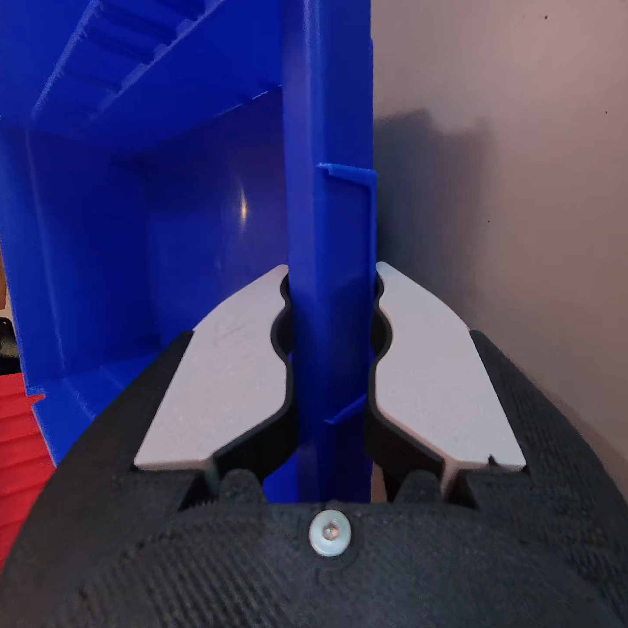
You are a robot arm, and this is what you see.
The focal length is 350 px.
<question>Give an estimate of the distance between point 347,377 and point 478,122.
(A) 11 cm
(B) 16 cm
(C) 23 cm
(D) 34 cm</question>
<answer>(A) 11 cm</answer>
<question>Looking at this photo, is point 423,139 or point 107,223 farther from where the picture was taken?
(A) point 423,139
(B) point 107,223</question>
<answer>(B) point 107,223</answer>
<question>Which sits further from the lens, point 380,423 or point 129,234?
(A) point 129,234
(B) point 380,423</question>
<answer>(A) point 129,234</answer>
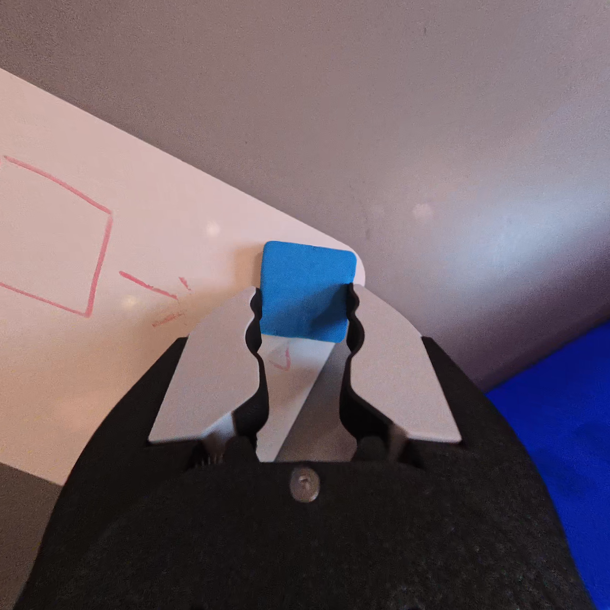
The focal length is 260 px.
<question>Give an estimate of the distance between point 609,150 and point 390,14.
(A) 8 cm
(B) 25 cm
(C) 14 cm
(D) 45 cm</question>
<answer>(C) 14 cm</answer>
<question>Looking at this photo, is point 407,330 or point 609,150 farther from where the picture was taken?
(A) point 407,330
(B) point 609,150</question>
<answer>(B) point 609,150</answer>
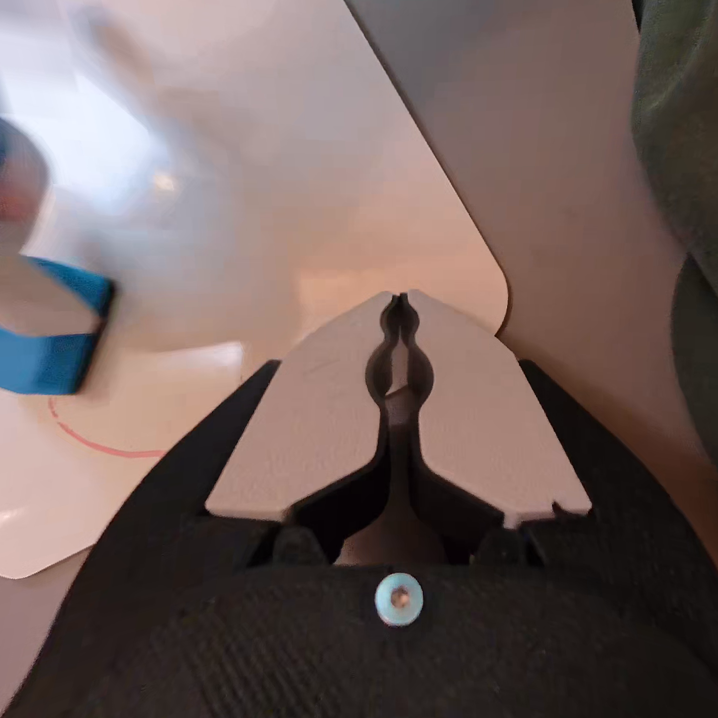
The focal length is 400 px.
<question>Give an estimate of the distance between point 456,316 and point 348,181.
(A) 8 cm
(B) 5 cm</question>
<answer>(A) 8 cm</answer>
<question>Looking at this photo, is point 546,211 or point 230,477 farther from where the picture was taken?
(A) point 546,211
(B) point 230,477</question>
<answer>(A) point 546,211</answer>
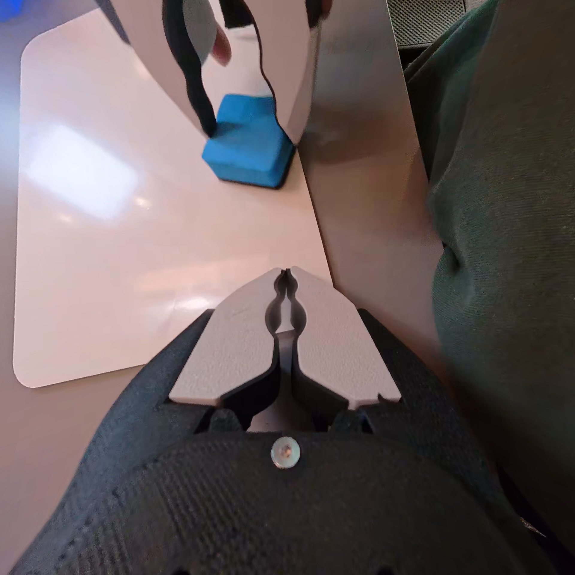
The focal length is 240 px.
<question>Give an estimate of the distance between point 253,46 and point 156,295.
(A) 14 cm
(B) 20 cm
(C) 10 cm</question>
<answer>(B) 20 cm</answer>
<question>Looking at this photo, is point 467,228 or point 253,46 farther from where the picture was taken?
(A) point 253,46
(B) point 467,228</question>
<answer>(A) point 253,46</answer>
